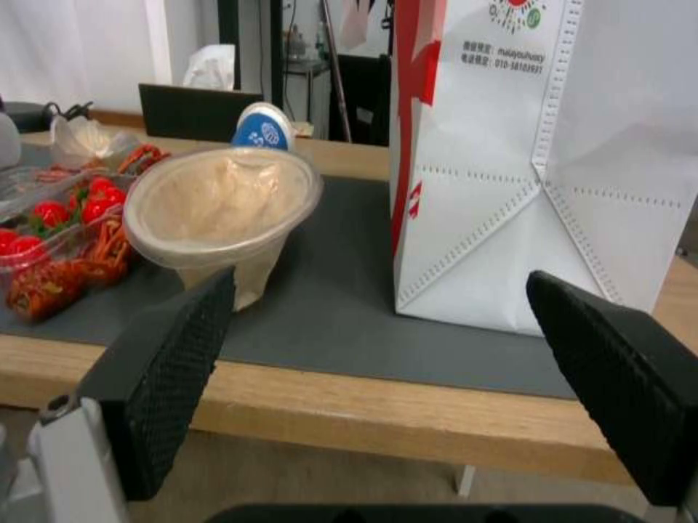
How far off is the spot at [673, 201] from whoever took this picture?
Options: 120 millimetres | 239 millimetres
239 millimetres

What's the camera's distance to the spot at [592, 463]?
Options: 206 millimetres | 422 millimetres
206 millimetres

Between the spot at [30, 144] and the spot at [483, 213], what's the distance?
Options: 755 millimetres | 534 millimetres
755 millimetres

